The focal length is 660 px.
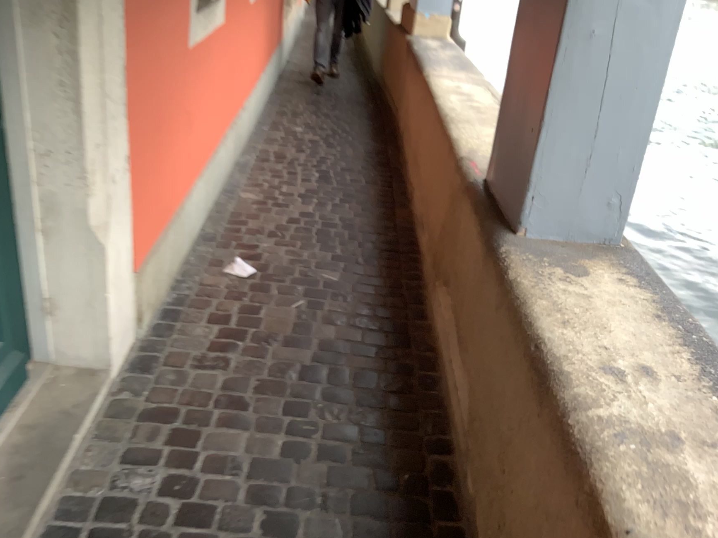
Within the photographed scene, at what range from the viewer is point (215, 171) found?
3466 millimetres

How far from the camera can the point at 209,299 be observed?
8.71 ft

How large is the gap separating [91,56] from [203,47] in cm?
122

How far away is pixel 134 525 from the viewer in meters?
1.61

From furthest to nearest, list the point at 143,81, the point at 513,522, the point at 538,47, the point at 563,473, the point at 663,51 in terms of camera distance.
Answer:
the point at 143,81 → the point at 538,47 → the point at 663,51 → the point at 513,522 → the point at 563,473

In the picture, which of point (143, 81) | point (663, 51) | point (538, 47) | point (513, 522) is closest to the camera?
point (513, 522)

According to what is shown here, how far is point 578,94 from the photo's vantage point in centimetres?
170

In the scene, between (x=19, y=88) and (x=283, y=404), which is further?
(x=283, y=404)

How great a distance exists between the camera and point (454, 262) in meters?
2.44

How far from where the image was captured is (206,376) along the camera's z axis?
2.18 m

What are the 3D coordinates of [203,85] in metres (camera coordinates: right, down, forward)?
(-0.69, -0.81, 2.92)

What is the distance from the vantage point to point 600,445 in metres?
1.10

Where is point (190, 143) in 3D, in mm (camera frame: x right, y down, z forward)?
(-697, -518, 2756)

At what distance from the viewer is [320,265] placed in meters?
3.06

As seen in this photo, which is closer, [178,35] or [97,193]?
[97,193]

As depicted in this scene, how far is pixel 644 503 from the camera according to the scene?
98 cm

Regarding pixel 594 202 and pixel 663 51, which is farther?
pixel 594 202

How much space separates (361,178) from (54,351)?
251cm

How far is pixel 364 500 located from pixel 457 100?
229cm

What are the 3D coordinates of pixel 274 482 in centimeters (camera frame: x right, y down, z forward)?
(-23, 57, 179)

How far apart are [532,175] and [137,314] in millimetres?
1351

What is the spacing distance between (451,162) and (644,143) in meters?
1.08

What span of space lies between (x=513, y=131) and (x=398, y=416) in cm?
95
